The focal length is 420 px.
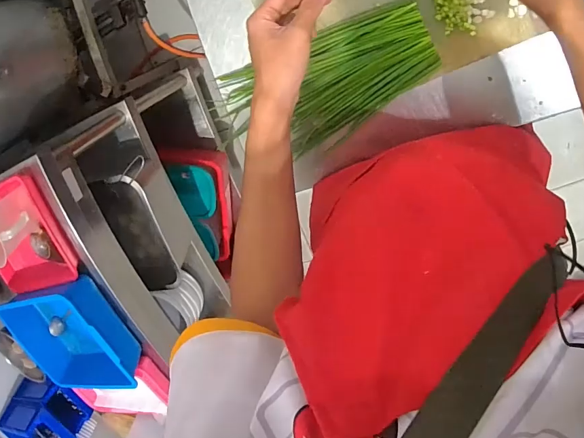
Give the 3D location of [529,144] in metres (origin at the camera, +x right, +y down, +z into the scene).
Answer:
(0.317, -0.096, 0.490)

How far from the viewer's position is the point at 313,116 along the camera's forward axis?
1.594ft

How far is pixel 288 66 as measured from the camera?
1.222 ft

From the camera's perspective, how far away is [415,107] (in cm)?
47.2

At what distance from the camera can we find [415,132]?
49.2 centimetres

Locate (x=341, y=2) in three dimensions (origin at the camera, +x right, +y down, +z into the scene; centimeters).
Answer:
(4.8, -24.2, 42.4)

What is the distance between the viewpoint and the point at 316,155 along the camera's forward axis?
0.530 m

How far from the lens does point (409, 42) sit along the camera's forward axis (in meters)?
0.418

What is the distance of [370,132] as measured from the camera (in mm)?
499

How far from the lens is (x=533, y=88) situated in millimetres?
436

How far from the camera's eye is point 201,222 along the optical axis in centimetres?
121.4

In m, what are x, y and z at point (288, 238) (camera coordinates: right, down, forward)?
(-0.004, 0.020, 0.419)
